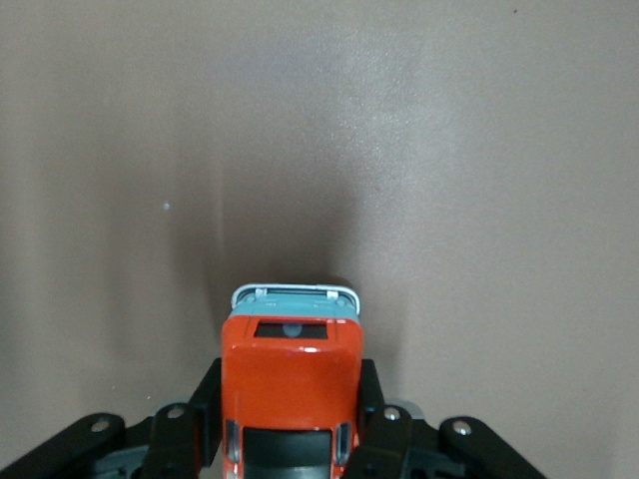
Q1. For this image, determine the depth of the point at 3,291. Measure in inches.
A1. That's 6.3 in.

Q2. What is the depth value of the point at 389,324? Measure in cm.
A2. Looks like 17.0 cm.

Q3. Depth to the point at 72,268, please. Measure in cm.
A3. Maybe 15.9 cm.

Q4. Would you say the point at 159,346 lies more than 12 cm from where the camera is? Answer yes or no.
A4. yes

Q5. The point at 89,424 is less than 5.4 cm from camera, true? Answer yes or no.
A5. no

